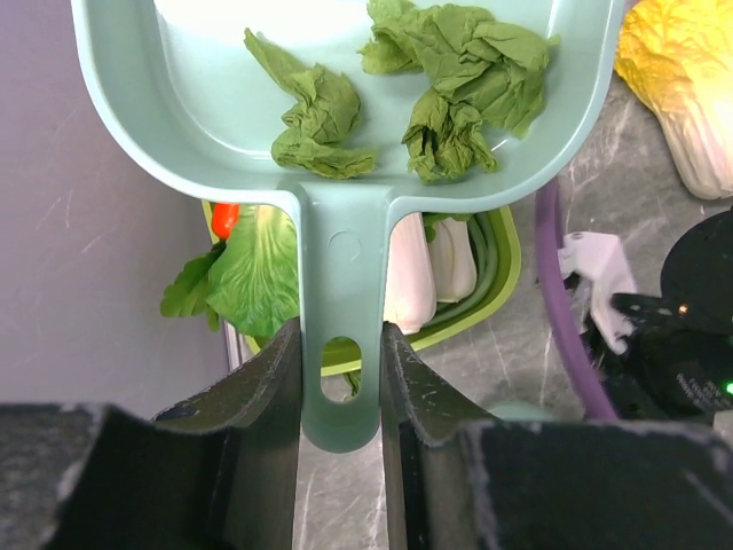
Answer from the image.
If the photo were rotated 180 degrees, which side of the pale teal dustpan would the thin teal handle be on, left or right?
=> Left
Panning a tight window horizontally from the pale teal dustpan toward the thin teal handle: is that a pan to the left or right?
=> Right
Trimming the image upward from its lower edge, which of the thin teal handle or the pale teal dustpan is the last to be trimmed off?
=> The pale teal dustpan
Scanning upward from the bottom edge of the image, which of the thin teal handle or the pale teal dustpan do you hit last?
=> The pale teal dustpan
